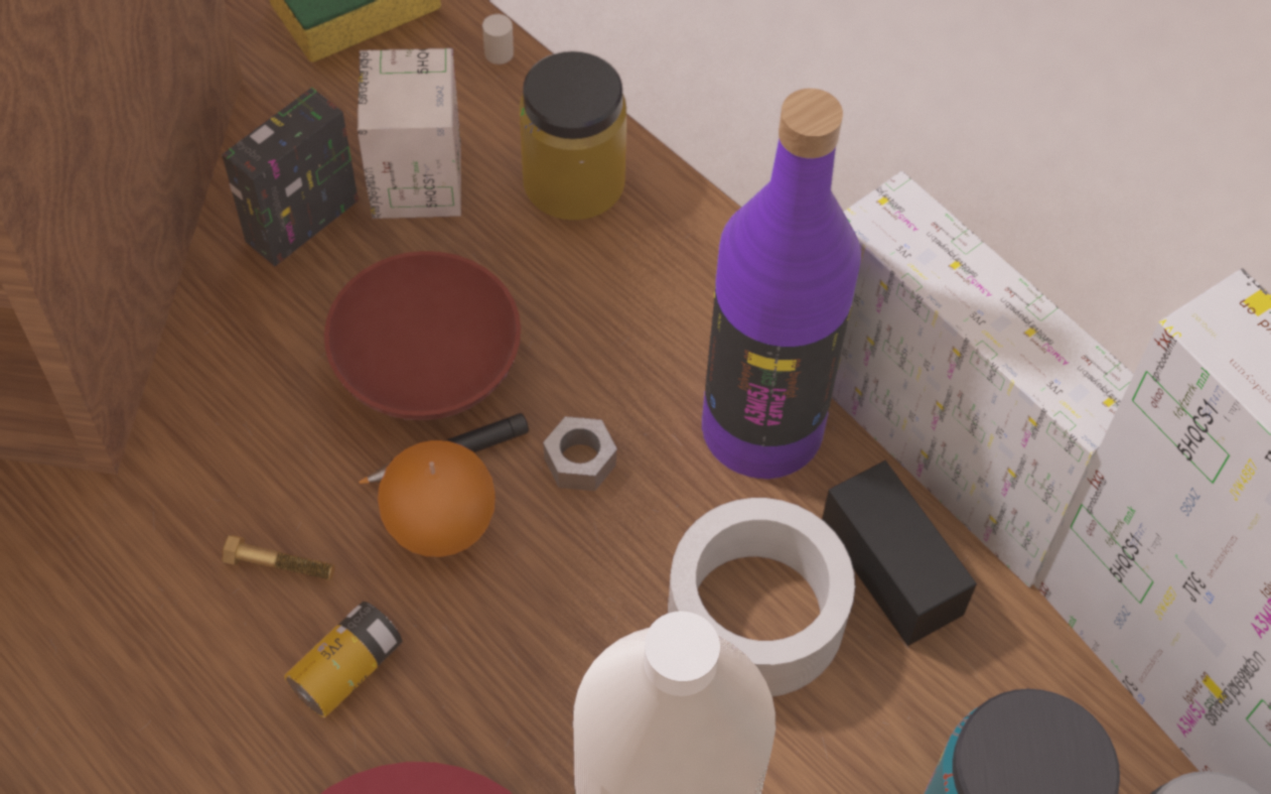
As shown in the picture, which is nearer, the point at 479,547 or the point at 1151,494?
the point at 1151,494

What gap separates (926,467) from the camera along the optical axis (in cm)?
111.8

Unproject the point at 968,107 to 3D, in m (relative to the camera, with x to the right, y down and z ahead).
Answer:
(0.384, -0.333, 2.140)

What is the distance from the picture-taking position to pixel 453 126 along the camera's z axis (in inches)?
46.03

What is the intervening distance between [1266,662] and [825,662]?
24.6cm

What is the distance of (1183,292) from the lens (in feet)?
6.60

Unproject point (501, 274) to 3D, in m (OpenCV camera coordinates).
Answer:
(-0.087, -0.080, 1.211)

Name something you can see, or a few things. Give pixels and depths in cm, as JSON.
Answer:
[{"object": "cap", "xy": [497, 39], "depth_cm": 128.1}, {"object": "box", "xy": [292, 176], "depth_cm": 116.1}]

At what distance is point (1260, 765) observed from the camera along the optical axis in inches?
38.76

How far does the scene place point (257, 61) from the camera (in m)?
1.30

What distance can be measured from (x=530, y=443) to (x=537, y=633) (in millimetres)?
128

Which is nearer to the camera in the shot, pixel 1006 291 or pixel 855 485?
pixel 1006 291

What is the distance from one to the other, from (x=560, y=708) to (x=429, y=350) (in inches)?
9.96

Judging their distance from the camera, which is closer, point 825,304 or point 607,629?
point 825,304

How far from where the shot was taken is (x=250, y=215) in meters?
1.18

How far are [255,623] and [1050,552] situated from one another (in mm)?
460

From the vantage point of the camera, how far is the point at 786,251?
0.96 m

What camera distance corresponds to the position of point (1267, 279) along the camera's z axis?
202.4 cm
